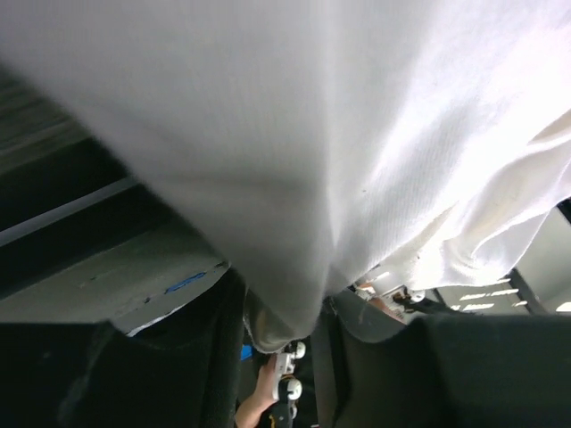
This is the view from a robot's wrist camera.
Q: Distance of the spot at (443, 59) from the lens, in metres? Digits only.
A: 0.065
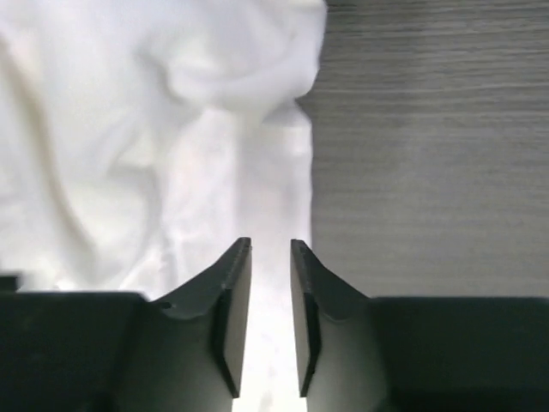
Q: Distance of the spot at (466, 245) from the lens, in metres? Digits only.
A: 0.189
